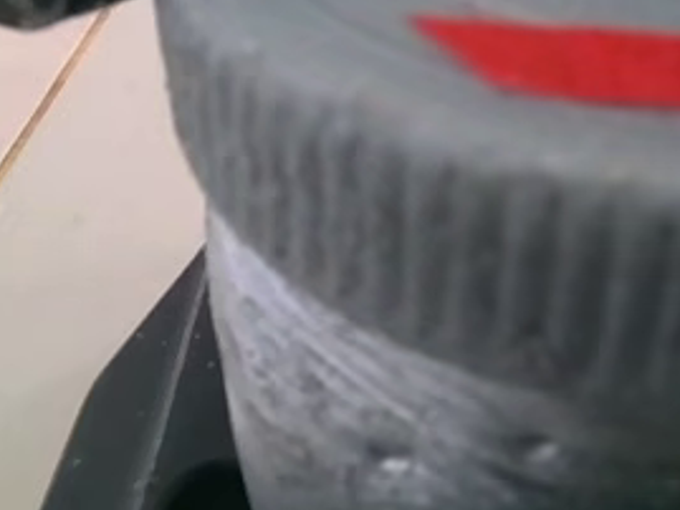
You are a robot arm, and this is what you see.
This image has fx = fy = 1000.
<question>Is distance camera to the surface at 575,410 smaller than 3 cm? Answer yes or no.</question>
<answer>No.</answer>
<question>Is the surface at 276,162 less than 2.5 cm out from the lens? Answer yes or no.</question>
<answer>No.</answer>
<question>Is the surface at 193,334 less than 10 cm away from where the picture was taken? Answer yes or no.</question>
<answer>Yes.</answer>
<question>Guess how far the surface at 231,496 is from the lens.</question>
<answer>6.5 cm.</answer>
<question>the depth at the surface at 163,359?</question>
<answer>7.0 cm.</answer>
<question>Find out if the surface at 246,491 is farther than 3 cm from the camera
Answer yes or no.</question>
<answer>Yes.</answer>
